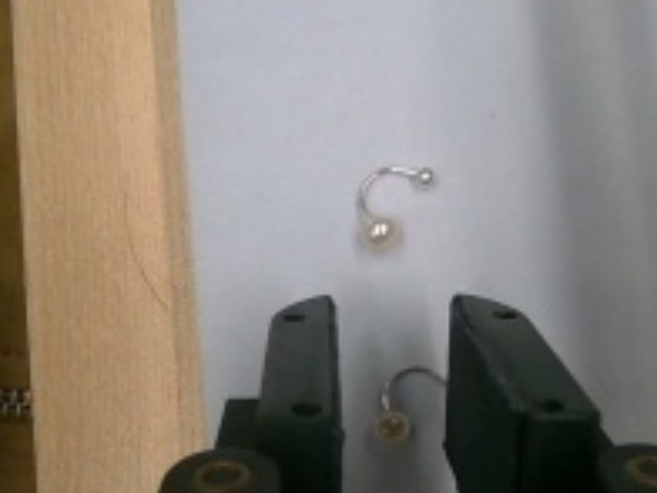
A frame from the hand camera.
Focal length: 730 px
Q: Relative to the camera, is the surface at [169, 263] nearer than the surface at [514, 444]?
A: No
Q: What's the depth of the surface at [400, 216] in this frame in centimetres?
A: About 12.2 cm
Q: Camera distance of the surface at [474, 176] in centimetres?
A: About 12.2 cm
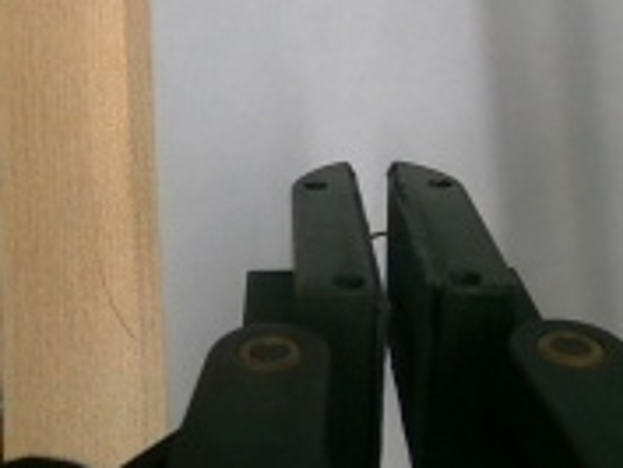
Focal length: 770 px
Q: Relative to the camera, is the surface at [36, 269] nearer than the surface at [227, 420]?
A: No
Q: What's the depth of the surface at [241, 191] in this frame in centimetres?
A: About 13.8 cm
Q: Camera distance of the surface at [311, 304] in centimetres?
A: About 7.6 cm
